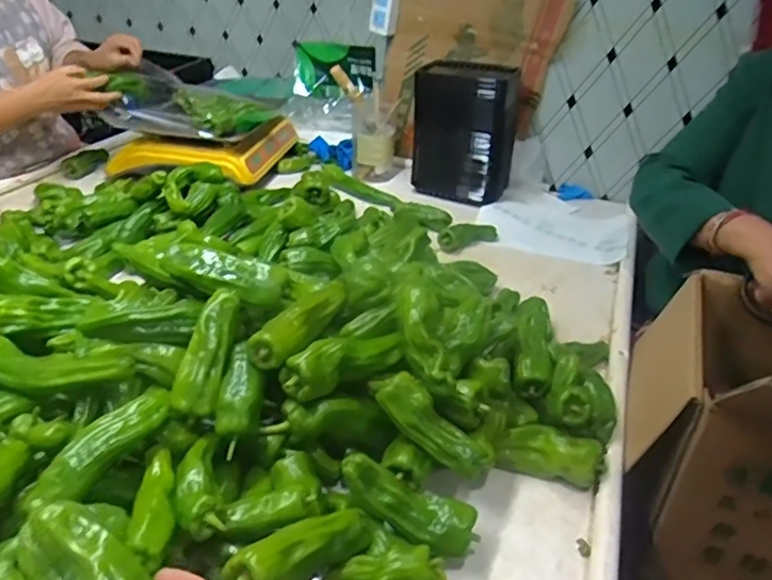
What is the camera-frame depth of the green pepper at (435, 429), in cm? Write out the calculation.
Opposite edges: (380, 380), (480, 474)
True size across the line of sight: about 13.5 cm
Size in pixels = sqrt((480 - 380)^2 + (474 - 380)^2) = 137 px
Focal length: about 610 px
Depth = focal length * true size / size in pixels = 610 * 13.5 / 137 = 60.1 cm
